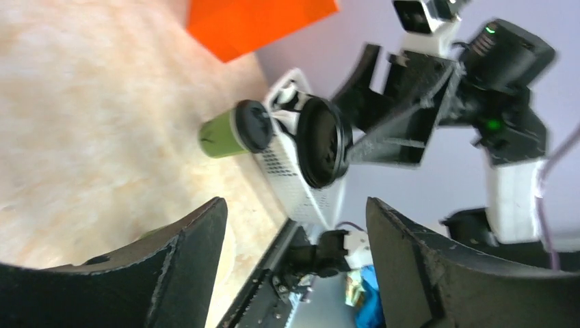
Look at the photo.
fingertip distance (the black lid at <252, 117>) (centimetres):
34.3
